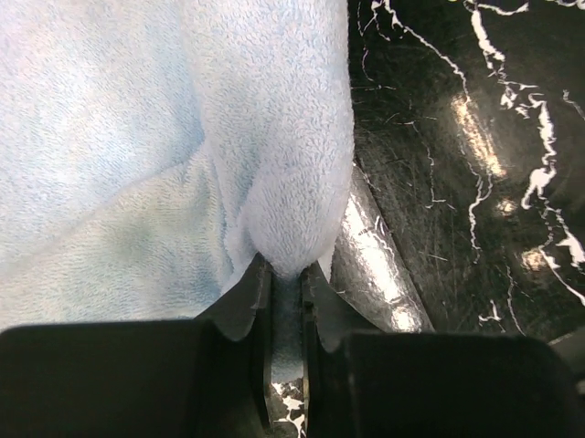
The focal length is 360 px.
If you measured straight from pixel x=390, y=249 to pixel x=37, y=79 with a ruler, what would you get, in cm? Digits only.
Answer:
17.6
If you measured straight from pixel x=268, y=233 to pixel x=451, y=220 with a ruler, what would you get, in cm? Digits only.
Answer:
9.7
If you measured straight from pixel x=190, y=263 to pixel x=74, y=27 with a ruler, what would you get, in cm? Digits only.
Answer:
11.3
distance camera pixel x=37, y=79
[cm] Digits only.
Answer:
15.3
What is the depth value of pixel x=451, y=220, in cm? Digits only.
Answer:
17.1
